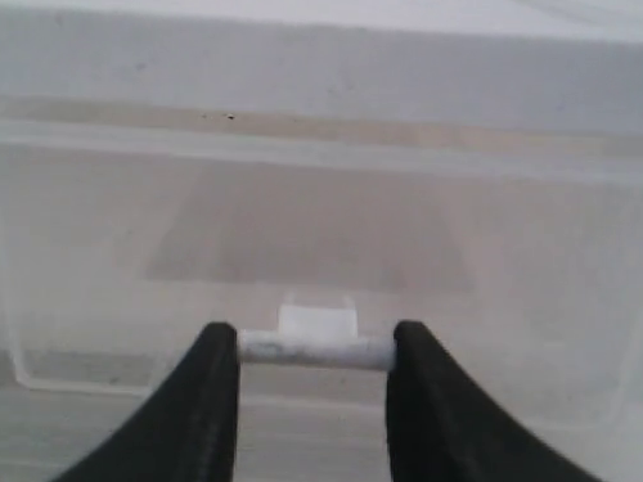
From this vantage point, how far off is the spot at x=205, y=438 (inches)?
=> around 3.2 in
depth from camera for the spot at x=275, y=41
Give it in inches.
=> around 4.5 in
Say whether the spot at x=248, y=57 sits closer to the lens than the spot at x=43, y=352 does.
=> yep
